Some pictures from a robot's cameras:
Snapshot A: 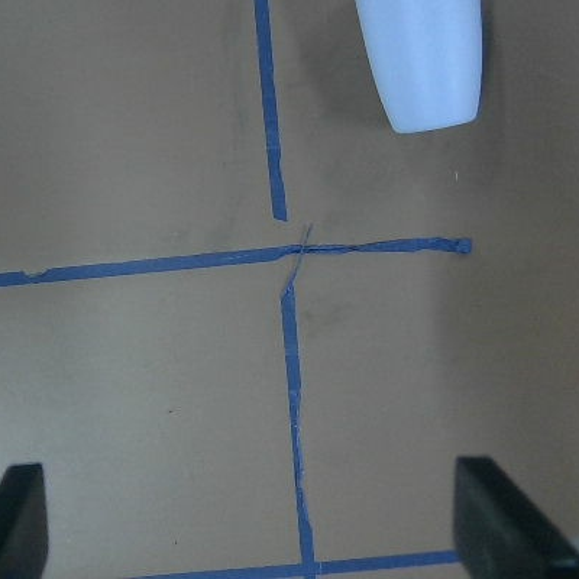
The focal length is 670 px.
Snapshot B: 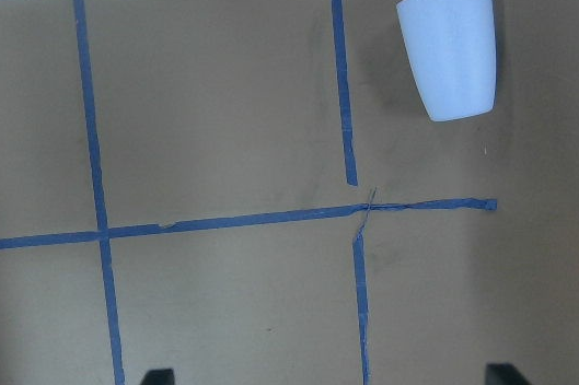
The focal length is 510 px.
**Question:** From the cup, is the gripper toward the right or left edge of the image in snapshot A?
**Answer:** Left

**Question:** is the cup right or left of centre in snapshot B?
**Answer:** Right

